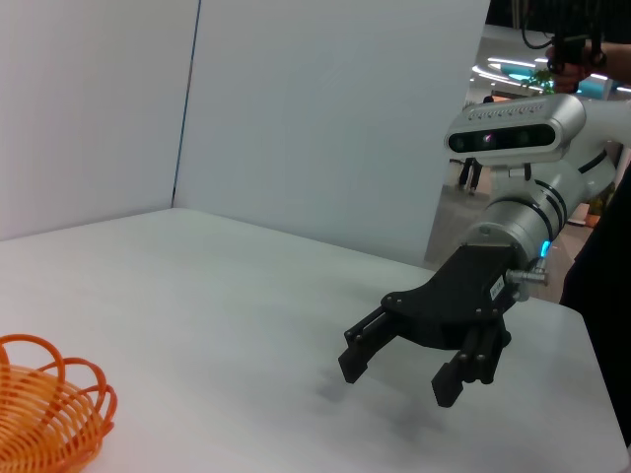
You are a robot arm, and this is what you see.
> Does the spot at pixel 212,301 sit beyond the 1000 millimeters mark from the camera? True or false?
False
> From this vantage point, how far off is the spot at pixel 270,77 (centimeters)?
78.8 centimeters
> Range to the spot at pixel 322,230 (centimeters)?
81.2 centimeters
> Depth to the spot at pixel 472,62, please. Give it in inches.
28.7 inches
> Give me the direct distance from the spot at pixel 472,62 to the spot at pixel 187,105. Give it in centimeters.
37.4 centimeters
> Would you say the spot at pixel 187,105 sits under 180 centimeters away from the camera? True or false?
True
